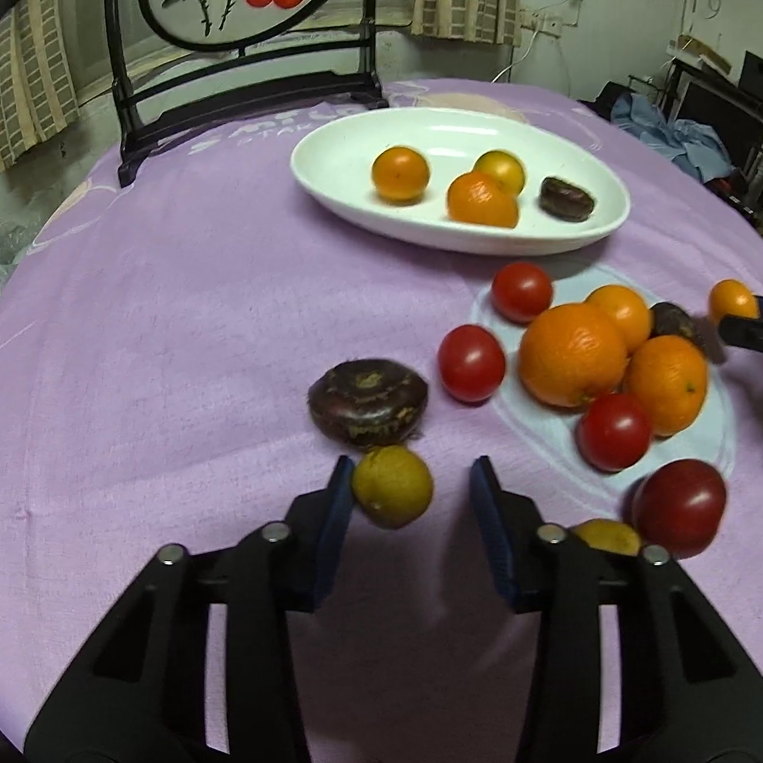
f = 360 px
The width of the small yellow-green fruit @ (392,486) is 1.0 inches.
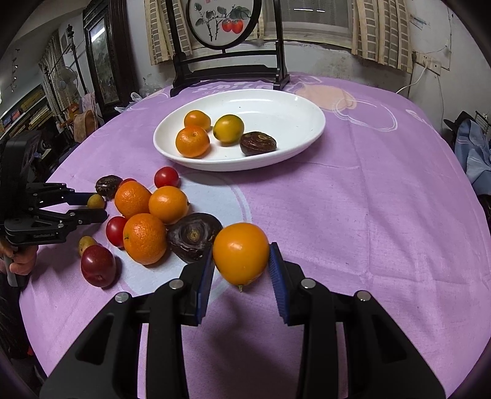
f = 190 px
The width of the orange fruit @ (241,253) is 1.4 inches.
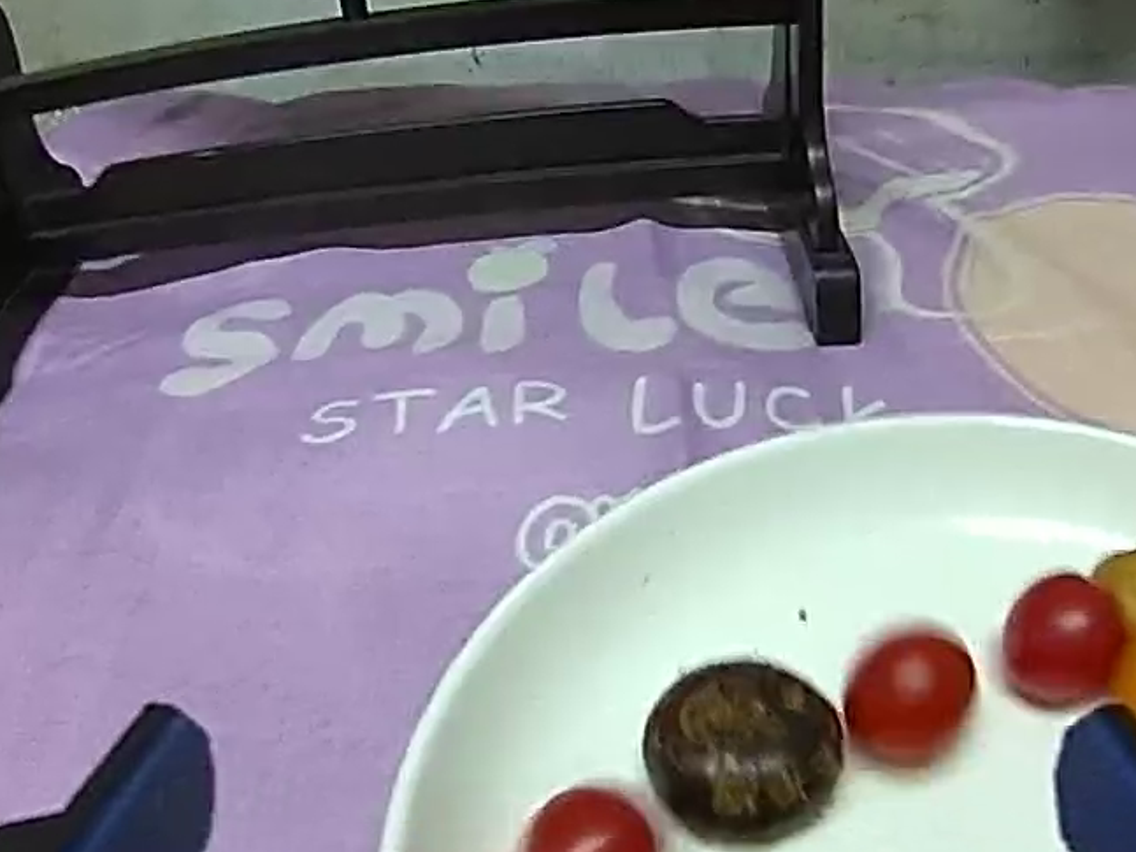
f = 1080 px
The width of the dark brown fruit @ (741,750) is 1.7 inches.
